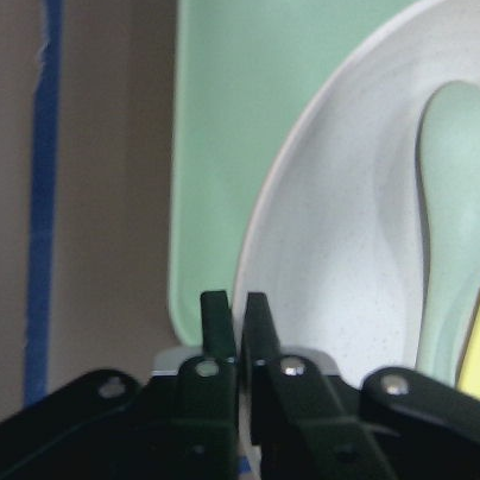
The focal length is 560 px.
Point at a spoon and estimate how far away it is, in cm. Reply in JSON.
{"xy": [466, 153], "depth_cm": 17.6}
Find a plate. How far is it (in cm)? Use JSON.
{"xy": [334, 248], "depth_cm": 18.0}
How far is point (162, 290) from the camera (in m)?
0.256
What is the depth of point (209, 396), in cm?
10.3
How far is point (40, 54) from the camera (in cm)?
22.5
